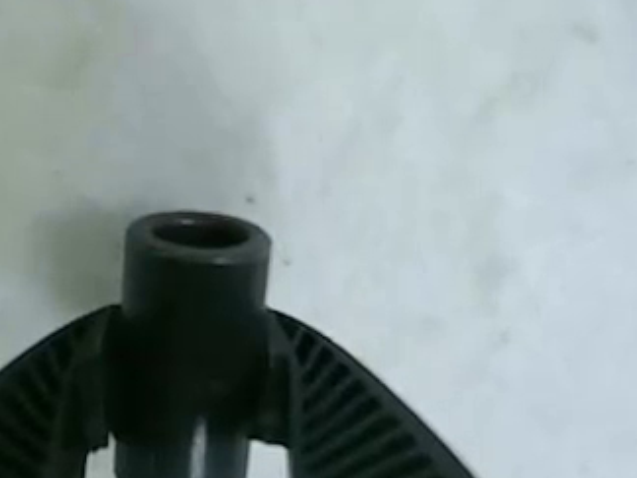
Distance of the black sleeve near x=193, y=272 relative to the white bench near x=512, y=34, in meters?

about 0.054 meters

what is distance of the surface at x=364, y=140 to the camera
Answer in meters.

about 0.126 meters

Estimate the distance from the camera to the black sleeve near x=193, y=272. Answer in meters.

about 0.107 meters

